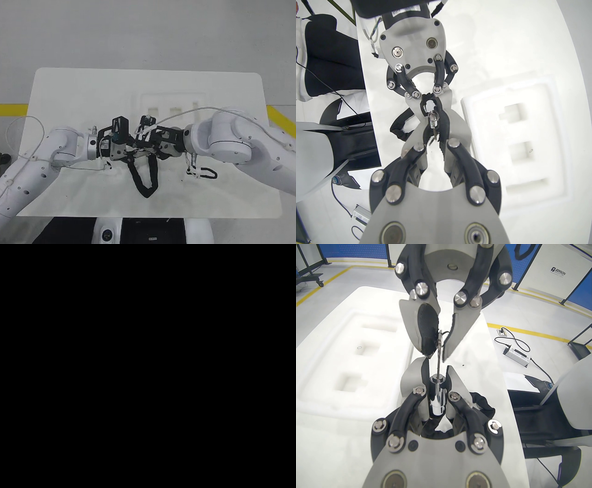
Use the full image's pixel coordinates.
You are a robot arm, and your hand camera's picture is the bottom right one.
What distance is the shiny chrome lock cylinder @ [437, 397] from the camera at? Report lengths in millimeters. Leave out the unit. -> 112
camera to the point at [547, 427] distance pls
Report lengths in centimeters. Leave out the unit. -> 50.2
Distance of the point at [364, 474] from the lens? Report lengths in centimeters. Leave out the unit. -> 16.8
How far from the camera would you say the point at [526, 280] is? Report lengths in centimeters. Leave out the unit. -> 233.4
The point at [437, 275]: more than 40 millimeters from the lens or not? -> yes
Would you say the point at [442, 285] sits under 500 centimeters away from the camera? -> yes
